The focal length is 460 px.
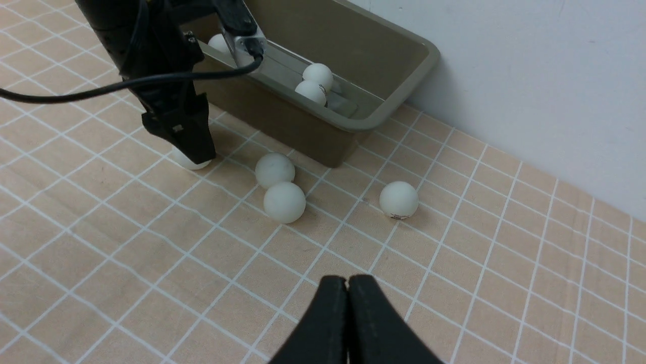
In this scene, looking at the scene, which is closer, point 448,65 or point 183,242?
point 183,242

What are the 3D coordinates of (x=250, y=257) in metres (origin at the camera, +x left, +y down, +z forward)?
(0.074, 0.061, 0.412)

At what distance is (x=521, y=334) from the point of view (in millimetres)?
415

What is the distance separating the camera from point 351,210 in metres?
0.476

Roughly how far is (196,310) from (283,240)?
101 millimetres

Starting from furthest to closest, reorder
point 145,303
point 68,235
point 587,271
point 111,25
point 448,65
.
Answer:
point 448,65
point 587,271
point 68,235
point 145,303
point 111,25

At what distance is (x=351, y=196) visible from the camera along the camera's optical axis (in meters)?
0.489

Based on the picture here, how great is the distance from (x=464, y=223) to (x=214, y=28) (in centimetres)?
40.3

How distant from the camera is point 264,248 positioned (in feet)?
1.381

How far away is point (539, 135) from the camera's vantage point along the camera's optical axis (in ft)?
1.880

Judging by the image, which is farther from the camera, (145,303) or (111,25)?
(145,303)

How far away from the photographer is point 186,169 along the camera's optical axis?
1.530 ft

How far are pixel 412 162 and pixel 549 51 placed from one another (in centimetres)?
19.3

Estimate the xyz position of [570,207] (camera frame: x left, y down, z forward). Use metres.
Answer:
(-0.285, 0.021, 0.553)

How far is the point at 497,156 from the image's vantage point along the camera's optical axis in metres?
0.593

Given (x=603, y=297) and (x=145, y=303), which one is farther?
(x=603, y=297)

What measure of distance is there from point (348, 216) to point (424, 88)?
245 millimetres

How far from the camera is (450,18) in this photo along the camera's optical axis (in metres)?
0.546

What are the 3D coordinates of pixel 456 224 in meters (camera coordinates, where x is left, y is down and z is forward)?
(-0.133, 0.037, 0.493)

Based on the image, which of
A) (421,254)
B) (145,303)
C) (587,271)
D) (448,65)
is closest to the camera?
(145,303)

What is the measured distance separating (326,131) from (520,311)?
9.96 inches

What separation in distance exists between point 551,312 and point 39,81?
1.930ft

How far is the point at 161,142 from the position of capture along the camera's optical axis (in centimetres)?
48.5
